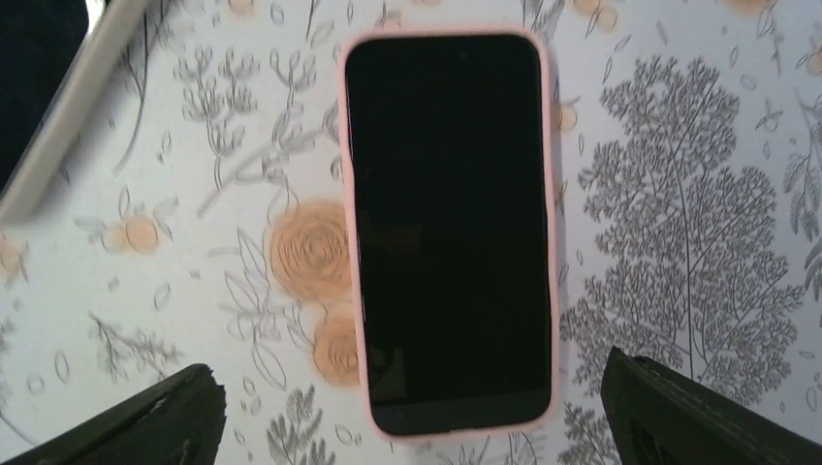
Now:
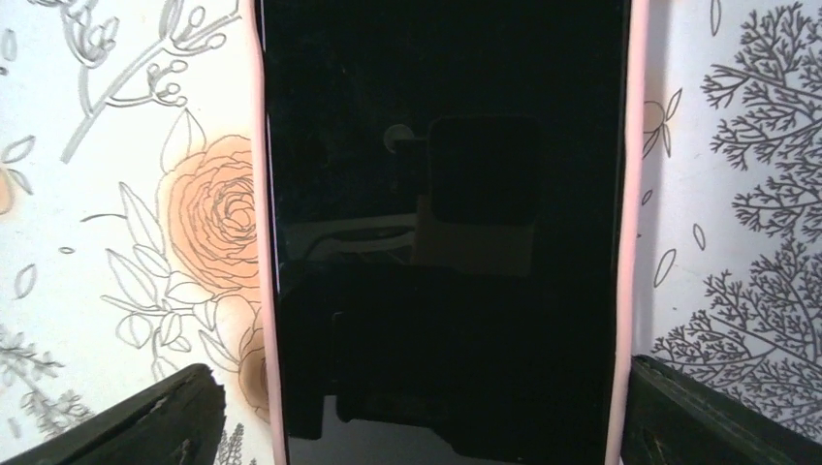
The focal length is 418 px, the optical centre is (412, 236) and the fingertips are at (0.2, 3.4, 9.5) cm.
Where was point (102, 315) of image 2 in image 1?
[216, 317]
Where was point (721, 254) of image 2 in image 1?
[591, 267]
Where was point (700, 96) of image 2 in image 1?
[576, 184]
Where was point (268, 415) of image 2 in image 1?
[332, 378]
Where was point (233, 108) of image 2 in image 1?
[317, 186]
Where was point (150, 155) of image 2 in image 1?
[260, 214]
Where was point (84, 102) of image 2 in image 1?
[217, 180]
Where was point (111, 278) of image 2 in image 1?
[226, 292]
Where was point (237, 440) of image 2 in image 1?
[309, 398]
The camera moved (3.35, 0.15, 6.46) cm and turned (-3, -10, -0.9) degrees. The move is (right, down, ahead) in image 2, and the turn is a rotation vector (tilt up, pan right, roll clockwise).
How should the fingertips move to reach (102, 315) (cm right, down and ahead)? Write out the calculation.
Same point in image 1: (216, 317)
Lens distortion: small
With the camera's turn undone = (216, 317) rotated by (3, 10, 0.9) degrees = (299, 288)
Shift in x = 299 - 102 = 197 px
Pixels from centre = 299 - 412 = -113 px
Depth = (focal length × move right - pixels from centre × move ahead) / shift = (418 × 3.35 - (-113) × 6.46) / 197 = (1400.3 - (-729.98)) / 197 = 2130.28 / 197 = 10.8 cm
Right of the camera = (x - centre x) × depth / focal length = (102 - 412) × 10.8 / 418 = -8.0 cm
Down from the camera = (y - centre y) × depth / focal length = (315 - 236) × 10.8 / 418 = 2.0 cm
Offset = (right, down, depth) - fingertips = (-8.0, 2.0, 10.8) - (0.2, 3.4, 9.5) = (-8.2, -1.4, 1.3) cm
Is that point where the fingertips would close? no
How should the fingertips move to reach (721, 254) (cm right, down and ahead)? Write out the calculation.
Same point in image 1: (591, 267)
Lens distortion: small
With the camera's turn undone = (591, 267) rotated by (3, 10, 0.9) degrees = (684, 251)
Shift in x = 684 - 721 = -37 px
Pixels from centre = 684 - 412 = 272 px
Depth = (focal length × move right - pixels from centre × move ahead) / shift = (418 × 3.35 - 272 × 6.46) / (-37) = (1400.3 - 1757.12) / (-37) = -356.82 / (-37) = 9.6 cm
Right of the camera = (x - centre x) × depth / focal length = (721 - 412) × 9.6 / 418 = 7.1 cm
Down from the camera = (y - centre y) × depth / focal length = (254 - 236) × 9.6 / 418 = 0.4 cm
Offset = (right, down, depth) - fingertips = (7.1, 0.4, 9.6) - (0.2, 3.4, 9.5) = (6.9, -3.0, 0.1) cm
Is that point where the fingertips would close? no
